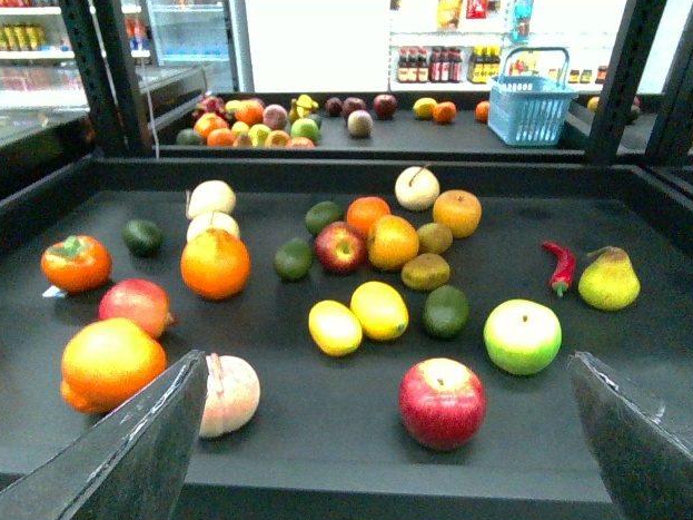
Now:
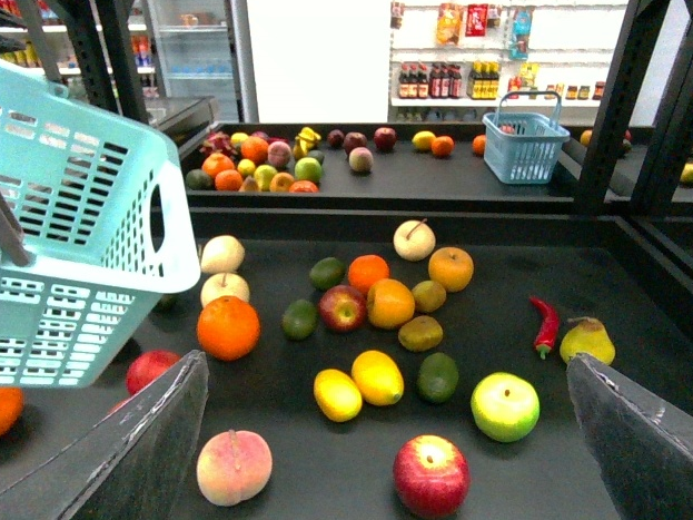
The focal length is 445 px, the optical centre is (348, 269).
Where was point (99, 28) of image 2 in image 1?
[92, 9]
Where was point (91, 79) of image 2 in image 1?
[85, 62]
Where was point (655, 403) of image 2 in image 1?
on the gripper
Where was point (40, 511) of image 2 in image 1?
on the gripper
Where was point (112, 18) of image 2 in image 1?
out of view
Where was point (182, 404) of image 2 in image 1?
on the gripper
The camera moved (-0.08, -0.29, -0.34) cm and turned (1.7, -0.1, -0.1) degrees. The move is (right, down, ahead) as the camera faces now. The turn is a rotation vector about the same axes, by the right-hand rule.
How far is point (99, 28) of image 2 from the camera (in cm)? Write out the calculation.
In image 1: (92, 9)
Lens distortion: small
Without the rotation = (92, 9) rotated by (-1.7, 0.1, 0.1) degrees = (98, 26)
Parallax in y = 26 - 28 = -2 px, too small to triangulate
Estimated depth ≈ 93.3 cm
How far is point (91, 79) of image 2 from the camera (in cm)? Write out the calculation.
In image 1: (85, 62)
Lens distortion: small
Without the rotation = (85, 62) rotated by (-1.7, 0.1, 0.1) degrees = (90, 78)
Parallax in x = 90 - 91 = -1 px, too small to triangulate
Estimated depth ≈ 91.7 cm
